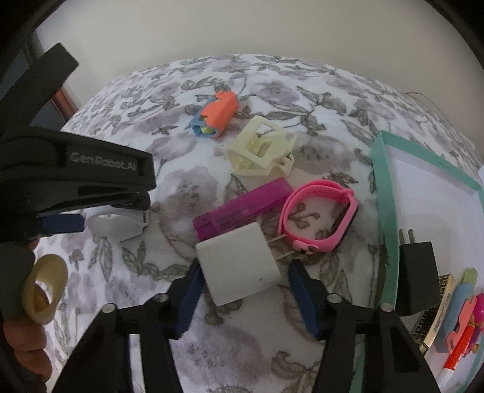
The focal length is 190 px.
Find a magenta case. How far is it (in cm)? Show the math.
Location: (242, 209)
Opposite edges: (195, 232), (291, 187)
Apparent size = √((291 − 195)² + (232 − 187)²) = 106 px
Actual size ≈ 8.0 cm
Distance = focal length × actual size ÷ apparent size = 190 × 8.0 ÷ 106 = 14.3 cm
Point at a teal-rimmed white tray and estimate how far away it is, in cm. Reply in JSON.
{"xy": [384, 193], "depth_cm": 12.1}
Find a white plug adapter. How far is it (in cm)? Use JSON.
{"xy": [239, 266], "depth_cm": 10.4}
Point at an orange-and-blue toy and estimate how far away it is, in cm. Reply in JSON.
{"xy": [216, 116], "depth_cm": 17.5}
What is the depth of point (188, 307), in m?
0.082
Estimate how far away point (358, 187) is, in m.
0.146
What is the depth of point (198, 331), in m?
0.110
